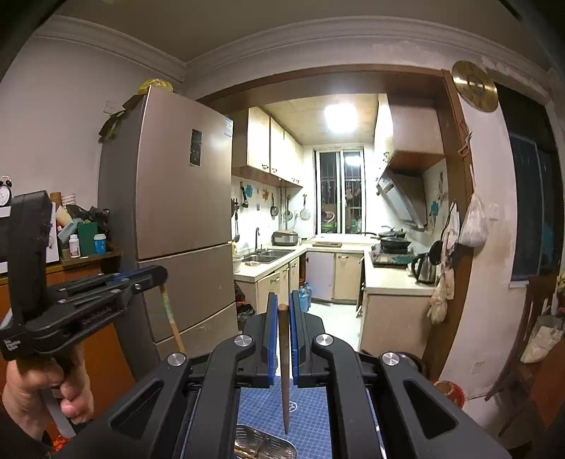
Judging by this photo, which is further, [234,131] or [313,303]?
[313,303]

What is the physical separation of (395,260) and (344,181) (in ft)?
5.979

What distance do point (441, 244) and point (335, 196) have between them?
93.40 inches

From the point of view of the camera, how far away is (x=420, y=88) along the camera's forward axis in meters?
0.905

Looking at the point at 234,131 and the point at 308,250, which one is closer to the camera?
the point at 234,131

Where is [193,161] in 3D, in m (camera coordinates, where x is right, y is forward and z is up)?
(-0.390, 0.861, 0.347)

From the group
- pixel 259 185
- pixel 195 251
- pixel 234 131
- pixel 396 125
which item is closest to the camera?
pixel 195 251

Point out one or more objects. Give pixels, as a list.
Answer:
- holder (261, 445)
- orange cabinet (102, 353)

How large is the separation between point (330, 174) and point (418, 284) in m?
2.368

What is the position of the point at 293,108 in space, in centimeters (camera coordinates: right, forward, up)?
(12.2, 191.8, 133.8)

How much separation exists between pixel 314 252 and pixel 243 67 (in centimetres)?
232.4

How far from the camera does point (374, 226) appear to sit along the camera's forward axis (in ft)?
9.857

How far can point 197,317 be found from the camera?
0.921 metres

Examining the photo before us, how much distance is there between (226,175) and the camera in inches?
42.52

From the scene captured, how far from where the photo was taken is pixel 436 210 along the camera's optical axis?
1.347 m

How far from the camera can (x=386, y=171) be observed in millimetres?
1689

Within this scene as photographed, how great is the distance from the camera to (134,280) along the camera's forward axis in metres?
0.160

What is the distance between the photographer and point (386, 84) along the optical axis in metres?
0.970
